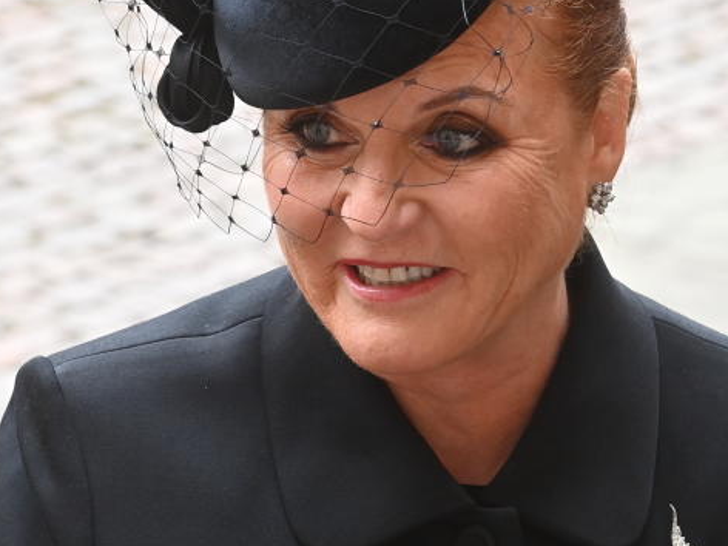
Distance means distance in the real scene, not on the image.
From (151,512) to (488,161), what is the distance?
45 cm

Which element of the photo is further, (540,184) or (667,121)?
(667,121)

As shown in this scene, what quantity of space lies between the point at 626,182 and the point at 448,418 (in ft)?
33.2

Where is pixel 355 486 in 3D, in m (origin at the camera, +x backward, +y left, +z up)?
(-4.99, 0.01, -0.20)

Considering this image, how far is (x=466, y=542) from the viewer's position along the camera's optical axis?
5.02 m

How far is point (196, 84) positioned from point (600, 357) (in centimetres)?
52

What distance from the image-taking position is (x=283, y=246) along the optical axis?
4985 mm

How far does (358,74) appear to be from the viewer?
4.65 metres

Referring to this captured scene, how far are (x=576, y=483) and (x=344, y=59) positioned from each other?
1.98 ft

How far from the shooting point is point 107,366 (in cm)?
505

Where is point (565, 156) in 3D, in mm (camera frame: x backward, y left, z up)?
(-4901, -180, 104)

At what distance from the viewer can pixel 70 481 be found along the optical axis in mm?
4915

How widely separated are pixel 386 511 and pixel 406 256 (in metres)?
0.29

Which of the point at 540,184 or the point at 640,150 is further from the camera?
the point at 640,150

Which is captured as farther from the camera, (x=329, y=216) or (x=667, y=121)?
(x=667, y=121)

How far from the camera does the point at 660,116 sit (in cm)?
1603

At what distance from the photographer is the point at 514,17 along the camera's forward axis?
4750mm

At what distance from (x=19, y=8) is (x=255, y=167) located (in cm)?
304

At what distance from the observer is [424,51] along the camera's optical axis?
15.3ft

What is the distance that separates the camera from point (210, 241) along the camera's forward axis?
14.5 meters

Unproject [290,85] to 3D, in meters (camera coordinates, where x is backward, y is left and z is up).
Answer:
(-4.68, 0.06, 0.16)
